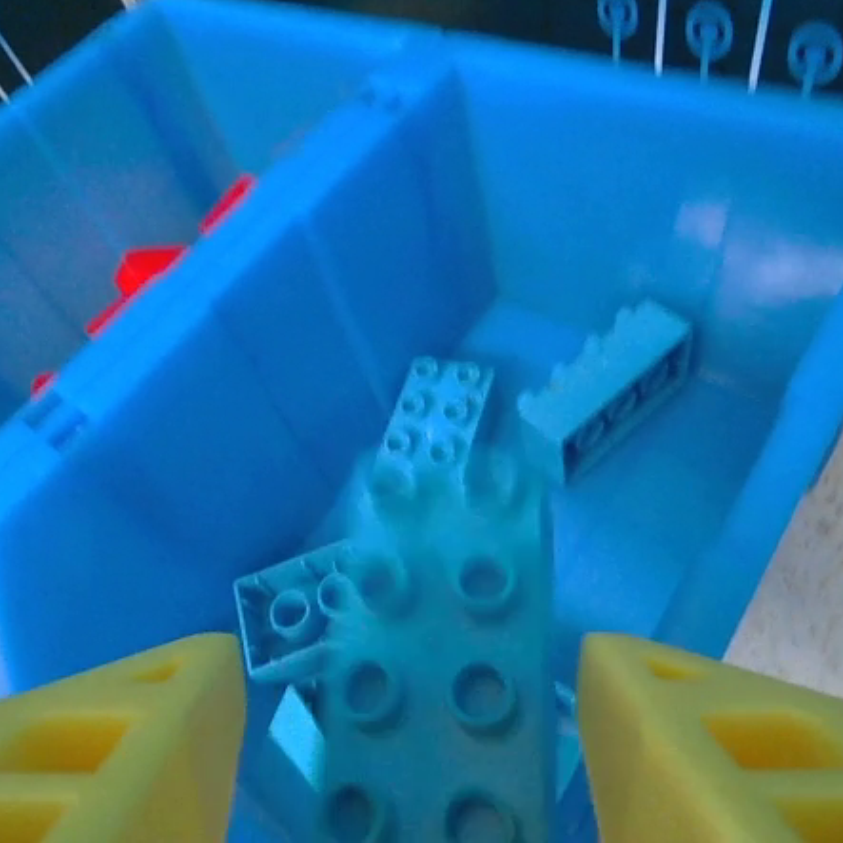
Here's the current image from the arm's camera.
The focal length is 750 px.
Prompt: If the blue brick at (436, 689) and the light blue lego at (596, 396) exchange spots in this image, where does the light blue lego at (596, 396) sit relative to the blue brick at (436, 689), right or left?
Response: left

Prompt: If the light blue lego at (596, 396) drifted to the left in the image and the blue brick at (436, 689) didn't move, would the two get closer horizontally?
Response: yes

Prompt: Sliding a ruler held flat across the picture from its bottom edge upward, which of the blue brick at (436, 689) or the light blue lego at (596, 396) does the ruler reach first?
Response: the blue brick

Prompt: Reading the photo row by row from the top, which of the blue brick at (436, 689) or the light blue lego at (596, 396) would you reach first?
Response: the light blue lego

